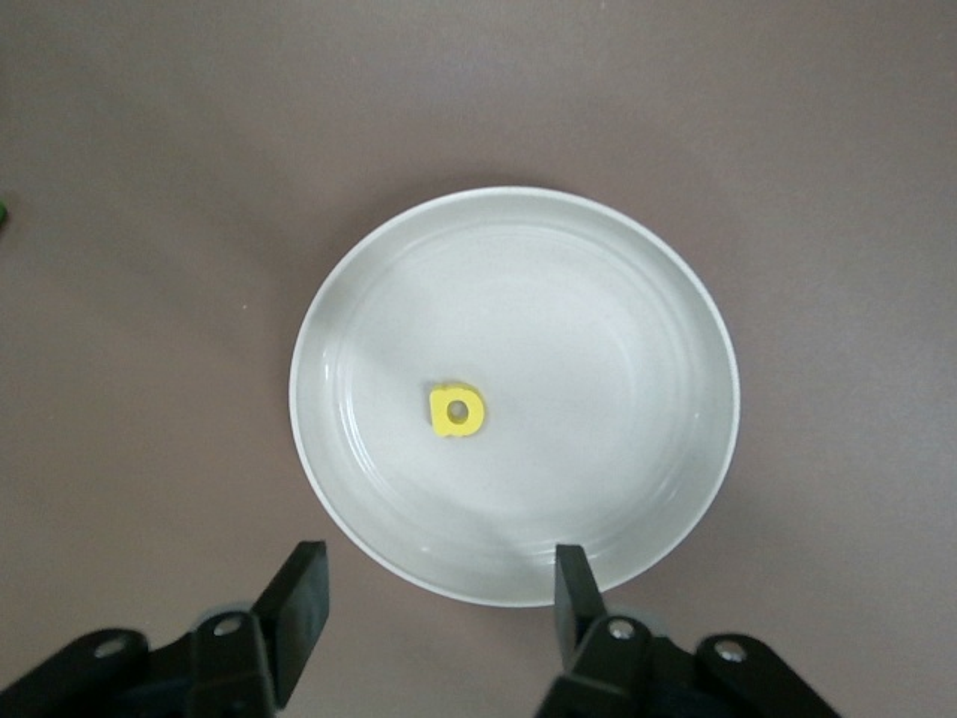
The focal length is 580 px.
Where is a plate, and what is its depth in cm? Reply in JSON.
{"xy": [524, 322], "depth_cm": 26.5}
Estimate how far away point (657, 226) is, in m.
0.254
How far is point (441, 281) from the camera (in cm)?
26.1
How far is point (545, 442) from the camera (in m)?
0.281
